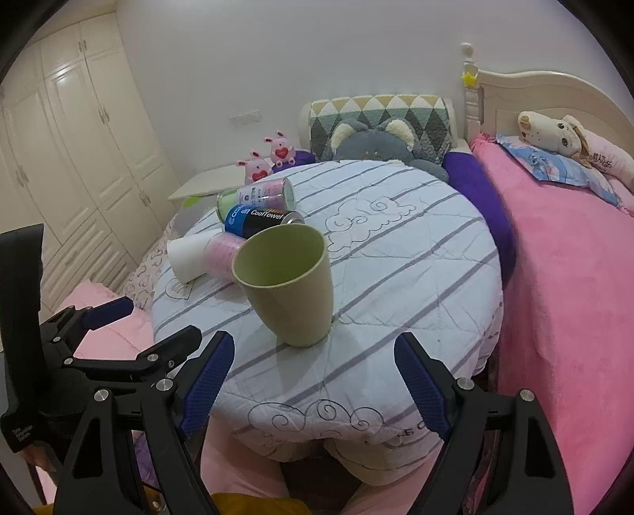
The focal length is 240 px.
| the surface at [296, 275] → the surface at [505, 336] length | 60.6 cm |
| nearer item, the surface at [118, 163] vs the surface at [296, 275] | the surface at [296, 275] |
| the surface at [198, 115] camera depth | 130.7 cm |
